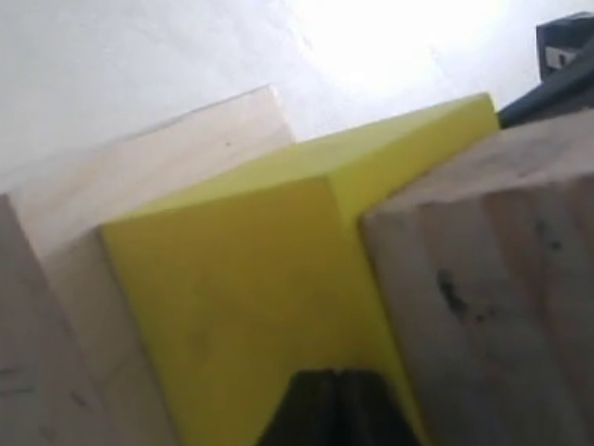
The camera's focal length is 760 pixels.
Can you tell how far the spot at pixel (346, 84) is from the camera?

Approximately 0.354 metres

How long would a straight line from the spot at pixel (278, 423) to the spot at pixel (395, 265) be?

Approximately 0.033 metres

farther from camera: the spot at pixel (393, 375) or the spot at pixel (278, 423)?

The spot at pixel (393, 375)

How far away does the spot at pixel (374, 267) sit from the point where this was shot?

Approximately 0.121 metres

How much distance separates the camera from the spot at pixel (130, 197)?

Approximately 0.163 metres

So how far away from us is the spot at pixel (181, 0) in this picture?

Approximately 0.284 metres

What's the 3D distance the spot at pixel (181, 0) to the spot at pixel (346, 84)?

Approximately 0.097 metres

